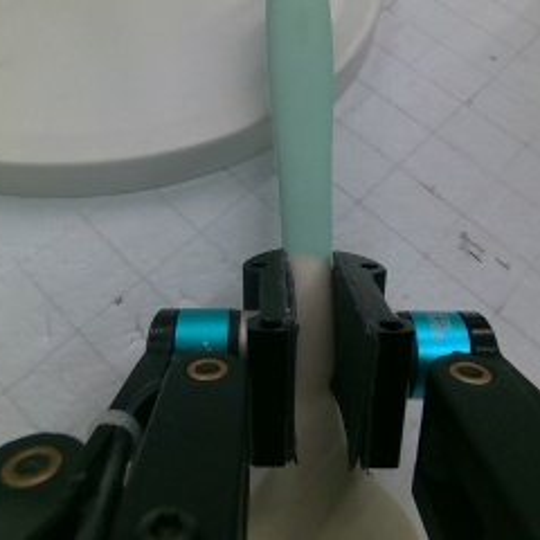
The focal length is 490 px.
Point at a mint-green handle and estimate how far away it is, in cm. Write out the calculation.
Position in the image: (304, 52)
Endpoints: (275, 131), (331, 129)
Size in pixels = sqrt((331 - 275)^2 + (131 - 129)^2) = 56 px
True size ≈ 1.2 cm
Distance from the camera = focal length * true size / size in pixels = 490 * 1.2 / 56 = 10.5 cm
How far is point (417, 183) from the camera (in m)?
0.143
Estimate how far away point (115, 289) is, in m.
0.120
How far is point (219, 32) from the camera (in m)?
0.149
